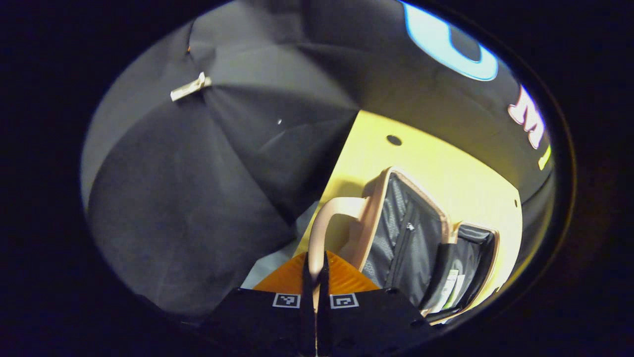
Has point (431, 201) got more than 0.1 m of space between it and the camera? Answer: Yes
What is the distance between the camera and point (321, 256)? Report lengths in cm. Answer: Roughly 11.5 cm
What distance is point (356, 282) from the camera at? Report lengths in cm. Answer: Roughly 8.2 cm
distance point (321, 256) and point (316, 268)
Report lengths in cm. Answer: Roughly 1.3 cm
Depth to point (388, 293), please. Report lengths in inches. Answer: Roughly 2.4 in
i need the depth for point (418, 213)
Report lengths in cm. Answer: Roughly 25.5 cm
